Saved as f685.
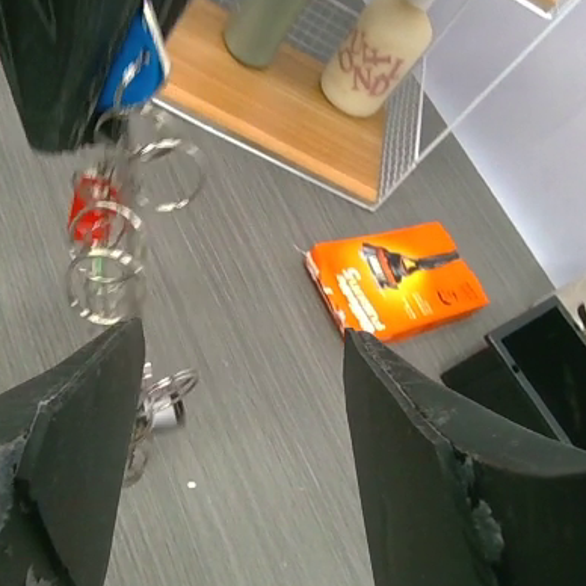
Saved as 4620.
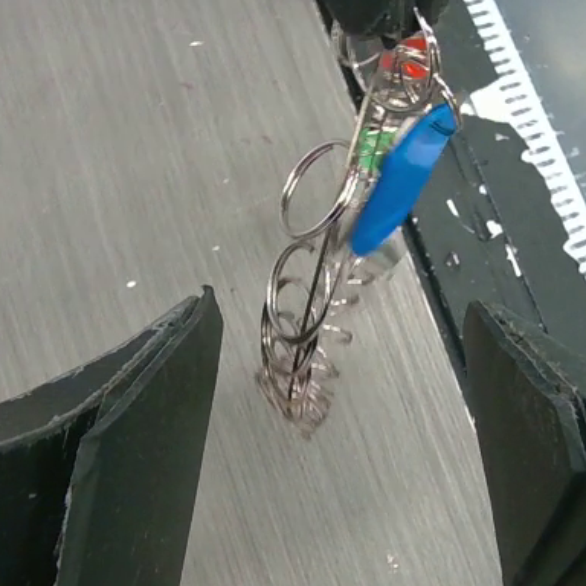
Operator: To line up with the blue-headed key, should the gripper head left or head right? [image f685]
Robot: left
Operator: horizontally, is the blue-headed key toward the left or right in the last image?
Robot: right
